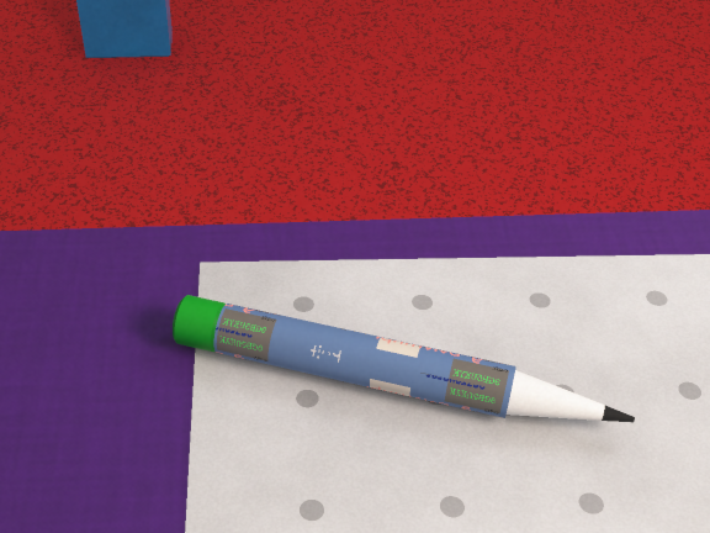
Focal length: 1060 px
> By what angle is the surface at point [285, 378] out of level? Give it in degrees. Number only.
0
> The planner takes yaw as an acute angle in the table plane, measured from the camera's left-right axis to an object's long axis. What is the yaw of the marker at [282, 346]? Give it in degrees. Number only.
14
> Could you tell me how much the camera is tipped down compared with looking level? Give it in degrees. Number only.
45
